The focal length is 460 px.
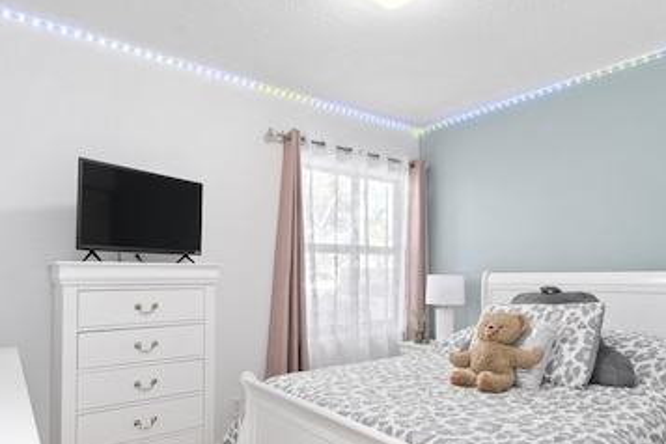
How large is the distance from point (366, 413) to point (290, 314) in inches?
63.7

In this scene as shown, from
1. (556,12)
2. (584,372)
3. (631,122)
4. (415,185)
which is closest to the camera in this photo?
(584,372)

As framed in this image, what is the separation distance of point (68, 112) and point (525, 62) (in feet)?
8.68

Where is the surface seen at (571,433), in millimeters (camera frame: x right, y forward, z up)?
(735, 1376, -662)

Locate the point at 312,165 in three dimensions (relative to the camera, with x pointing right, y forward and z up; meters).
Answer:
(-0.16, 3.46, 0.38)

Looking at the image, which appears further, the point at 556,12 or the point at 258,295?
the point at 258,295

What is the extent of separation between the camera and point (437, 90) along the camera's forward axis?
3444 millimetres

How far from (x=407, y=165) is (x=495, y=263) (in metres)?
1.10

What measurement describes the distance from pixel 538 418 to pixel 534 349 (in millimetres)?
513

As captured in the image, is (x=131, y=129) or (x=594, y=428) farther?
(x=131, y=129)

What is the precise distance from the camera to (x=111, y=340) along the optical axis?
2056 millimetres

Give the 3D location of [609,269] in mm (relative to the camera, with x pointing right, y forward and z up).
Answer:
(1698, 2921, -322)

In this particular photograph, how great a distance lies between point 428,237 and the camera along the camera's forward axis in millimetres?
4049

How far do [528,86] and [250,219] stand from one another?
210cm

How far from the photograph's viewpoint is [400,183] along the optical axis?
13.0ft

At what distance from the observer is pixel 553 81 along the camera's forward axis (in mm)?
3301

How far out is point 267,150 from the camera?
10.8 ft

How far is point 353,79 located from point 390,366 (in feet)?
6.23

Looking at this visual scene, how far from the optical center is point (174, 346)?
7.36 feet

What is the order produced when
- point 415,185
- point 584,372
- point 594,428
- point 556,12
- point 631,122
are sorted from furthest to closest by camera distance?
1. point 415,185
2. point 631,122
3. point 556,12
4. point 584,372
5. point 594,428

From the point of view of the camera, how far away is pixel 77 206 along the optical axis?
2.26m

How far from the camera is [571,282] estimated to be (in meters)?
2.97

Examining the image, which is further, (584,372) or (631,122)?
(631,122)
